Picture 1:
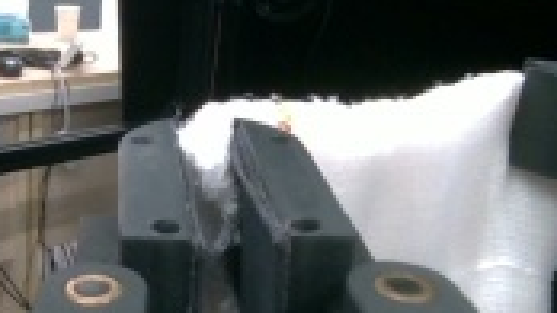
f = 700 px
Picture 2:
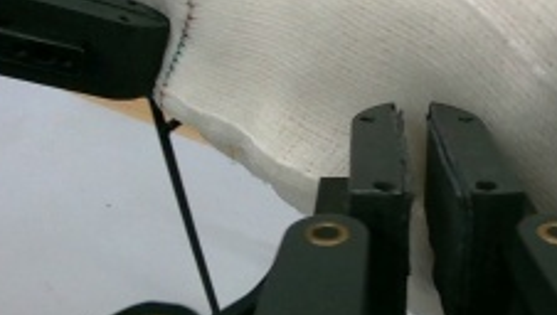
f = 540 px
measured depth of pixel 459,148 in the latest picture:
82 millimeters
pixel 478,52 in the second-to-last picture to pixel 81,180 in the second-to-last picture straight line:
850 millimeters
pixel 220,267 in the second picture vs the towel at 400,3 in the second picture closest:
the towel at 400,3 in the second picture
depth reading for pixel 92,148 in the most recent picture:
538 millimeters
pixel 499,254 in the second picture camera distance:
73 millimeters
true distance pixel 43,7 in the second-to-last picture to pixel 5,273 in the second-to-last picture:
3588 millimeters
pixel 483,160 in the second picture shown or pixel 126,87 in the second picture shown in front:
pixel 483,160 in the second picture shown
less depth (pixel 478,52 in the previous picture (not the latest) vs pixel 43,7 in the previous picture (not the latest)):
pixel 478,52 in the previous picture (not the latest)
